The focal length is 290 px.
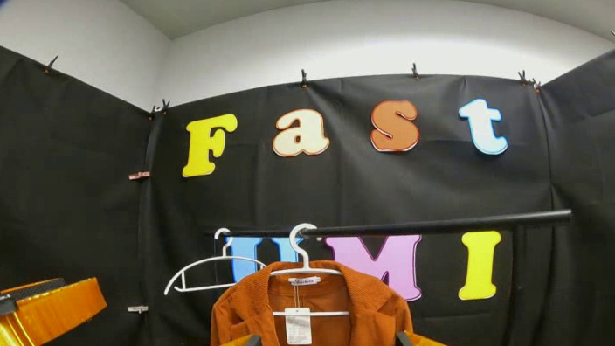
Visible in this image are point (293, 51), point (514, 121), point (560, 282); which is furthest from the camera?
point (293, 51)

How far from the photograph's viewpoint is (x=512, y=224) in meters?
0.23

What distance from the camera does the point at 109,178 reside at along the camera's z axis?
103.2 cm

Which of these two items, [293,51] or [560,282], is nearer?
[560,282]

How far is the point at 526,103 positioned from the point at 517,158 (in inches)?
13.42

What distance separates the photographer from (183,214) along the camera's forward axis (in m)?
1.13

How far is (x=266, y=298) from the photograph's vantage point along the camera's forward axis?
44.9cm

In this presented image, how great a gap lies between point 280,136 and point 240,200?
33.5cm

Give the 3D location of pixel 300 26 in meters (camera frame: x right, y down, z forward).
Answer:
(-0.069, -1.177, 1.725)

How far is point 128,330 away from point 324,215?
1.06m

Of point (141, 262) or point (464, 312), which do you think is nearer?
point (464, 312)

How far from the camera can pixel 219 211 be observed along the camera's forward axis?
1.10m

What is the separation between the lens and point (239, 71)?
1705 millimetres

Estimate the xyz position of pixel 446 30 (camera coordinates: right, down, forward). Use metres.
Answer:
(0.885, -1.128, 1.476)

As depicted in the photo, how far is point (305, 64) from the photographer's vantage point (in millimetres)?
1595

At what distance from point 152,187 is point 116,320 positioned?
0.72m

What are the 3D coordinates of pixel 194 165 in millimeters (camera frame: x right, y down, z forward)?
(-507, -50, 1189)

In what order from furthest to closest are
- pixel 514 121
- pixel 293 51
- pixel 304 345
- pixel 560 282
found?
pixel 293 51 > pixel 514 121 > pixel 560 282 > pixel 304 345

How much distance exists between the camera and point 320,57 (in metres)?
1.59

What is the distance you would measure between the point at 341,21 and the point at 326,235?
70.85 inches

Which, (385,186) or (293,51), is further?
(293,51)

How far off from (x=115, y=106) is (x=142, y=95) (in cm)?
80.4

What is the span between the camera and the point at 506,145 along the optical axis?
93.1 cm
